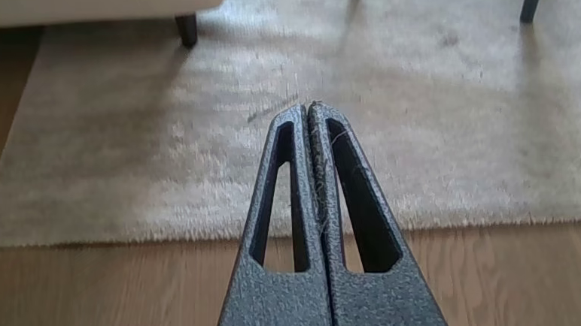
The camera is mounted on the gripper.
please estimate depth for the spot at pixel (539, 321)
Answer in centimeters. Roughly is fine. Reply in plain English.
The spot at pixel (539, 321) is at a depth of 72 centimeters.
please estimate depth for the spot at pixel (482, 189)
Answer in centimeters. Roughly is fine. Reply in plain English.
The spot at pixel (482, 189) is at a depth of 83 centimeters.
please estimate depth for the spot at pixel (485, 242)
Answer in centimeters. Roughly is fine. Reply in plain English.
The spot at pixel (485, 242) is at a depth of 78 centimeters.
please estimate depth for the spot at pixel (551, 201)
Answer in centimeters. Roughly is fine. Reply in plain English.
The spot at pixel (551, 201) is at a depth of 82 centimeters.
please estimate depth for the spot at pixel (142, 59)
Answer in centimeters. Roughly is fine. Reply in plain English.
The spot at pixel (142, 59) is at a depth of 101 centimeters.
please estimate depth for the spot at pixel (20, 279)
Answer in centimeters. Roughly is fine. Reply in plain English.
The spot at pixel (20, 279) is at a depth of 76 centimeters.
